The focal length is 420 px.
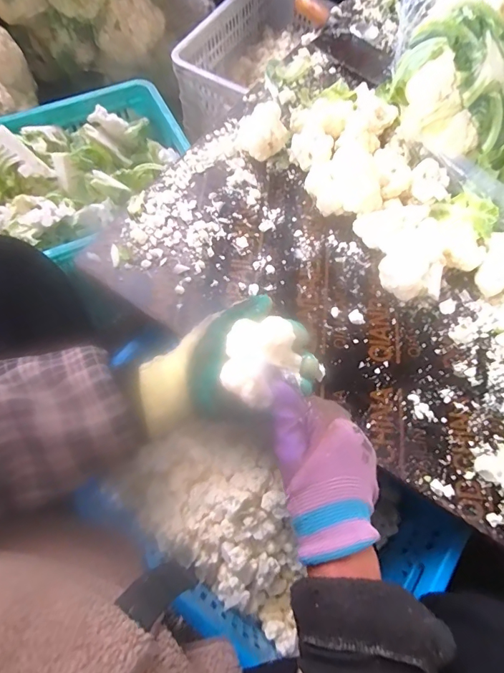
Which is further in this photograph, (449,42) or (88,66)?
(88,66)

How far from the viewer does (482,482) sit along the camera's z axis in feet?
1.59

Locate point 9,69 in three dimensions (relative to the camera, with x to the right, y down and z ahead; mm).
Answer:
(-582, -643, 1004)

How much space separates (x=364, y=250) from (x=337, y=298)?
9.2 centimetres

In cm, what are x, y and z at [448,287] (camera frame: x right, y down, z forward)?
(27.9, -7.0, 58.7)

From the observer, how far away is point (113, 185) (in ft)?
2.46

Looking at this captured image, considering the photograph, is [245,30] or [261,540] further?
[245,30]

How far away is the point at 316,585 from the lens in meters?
0.30

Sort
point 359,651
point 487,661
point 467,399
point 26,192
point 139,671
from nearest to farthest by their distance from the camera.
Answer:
point 139,671, point 359,651, point 487,661, point 467,399, point 26,192

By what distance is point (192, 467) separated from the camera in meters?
0.68

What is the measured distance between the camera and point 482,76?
549mm

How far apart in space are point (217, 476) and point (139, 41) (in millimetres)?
1082

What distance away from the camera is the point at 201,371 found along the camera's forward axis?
0.37 metres

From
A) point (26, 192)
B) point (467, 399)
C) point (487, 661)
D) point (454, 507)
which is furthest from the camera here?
point (26, 192)

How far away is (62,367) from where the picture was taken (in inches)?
14.03

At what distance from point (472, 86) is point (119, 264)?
1.746 ft

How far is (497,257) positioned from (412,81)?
0.28 m

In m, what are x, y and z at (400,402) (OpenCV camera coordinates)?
(0.185, 0.081, 0.516)

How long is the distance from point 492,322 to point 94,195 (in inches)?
27.06

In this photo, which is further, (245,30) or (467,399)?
(245,30)

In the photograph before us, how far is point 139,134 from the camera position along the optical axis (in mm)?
880

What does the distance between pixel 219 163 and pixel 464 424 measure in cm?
51.7

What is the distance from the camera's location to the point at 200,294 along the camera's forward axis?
562 millimetres
